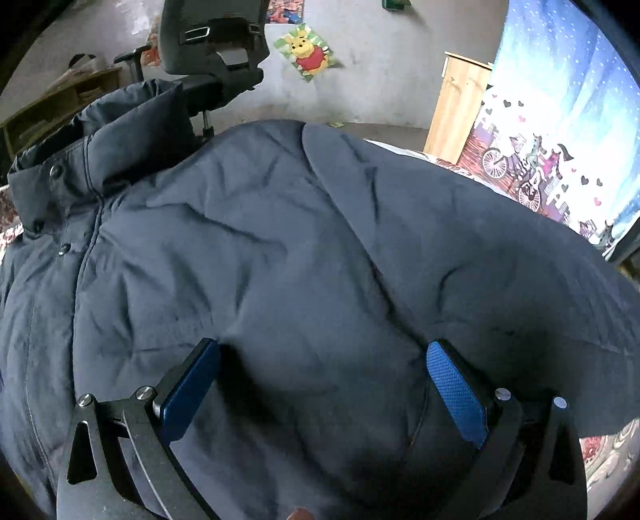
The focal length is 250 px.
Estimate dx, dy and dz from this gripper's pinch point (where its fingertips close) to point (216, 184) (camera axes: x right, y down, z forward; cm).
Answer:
(-6.4, -8.7, 0.3)

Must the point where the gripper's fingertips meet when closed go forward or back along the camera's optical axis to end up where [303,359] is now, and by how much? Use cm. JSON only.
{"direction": "back", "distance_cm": 3.8}

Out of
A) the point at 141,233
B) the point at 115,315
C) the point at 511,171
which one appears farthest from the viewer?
the point at 511,171

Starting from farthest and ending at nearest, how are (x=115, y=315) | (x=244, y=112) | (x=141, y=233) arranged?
(x=244, y=112), (x=141, y=233), (x=115, y=315)

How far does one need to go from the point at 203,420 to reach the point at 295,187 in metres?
0.122

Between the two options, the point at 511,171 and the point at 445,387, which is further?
the point at 511,171

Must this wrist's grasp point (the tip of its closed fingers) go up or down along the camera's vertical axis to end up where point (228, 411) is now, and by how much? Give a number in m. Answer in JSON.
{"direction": "down", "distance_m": 0.022}

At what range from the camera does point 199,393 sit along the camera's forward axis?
0.074 m

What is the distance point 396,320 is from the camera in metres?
0.099

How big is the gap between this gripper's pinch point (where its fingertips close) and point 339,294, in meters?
0.038

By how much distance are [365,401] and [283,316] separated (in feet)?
0.158

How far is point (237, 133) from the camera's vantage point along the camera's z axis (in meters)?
0.161

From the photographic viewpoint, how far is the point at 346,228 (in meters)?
0.116

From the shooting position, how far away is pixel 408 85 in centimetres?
145.3

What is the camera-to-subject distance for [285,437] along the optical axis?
0.256ft

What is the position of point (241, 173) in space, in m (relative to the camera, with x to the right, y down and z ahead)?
(-0.048, -0.058, 0.135)

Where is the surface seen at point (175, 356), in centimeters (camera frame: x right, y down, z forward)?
(-6.3, 3.7, 8.7)

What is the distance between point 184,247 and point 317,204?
73mm

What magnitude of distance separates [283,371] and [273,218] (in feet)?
0.237

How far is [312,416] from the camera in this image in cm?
8.3

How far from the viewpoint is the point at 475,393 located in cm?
6.1

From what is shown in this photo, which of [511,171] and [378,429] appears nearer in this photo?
[378,429]

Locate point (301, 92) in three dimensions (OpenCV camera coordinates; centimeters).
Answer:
(-13.7, -120.5, 134.9)

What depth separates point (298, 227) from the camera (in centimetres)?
11.6

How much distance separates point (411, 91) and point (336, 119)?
2.290 ft
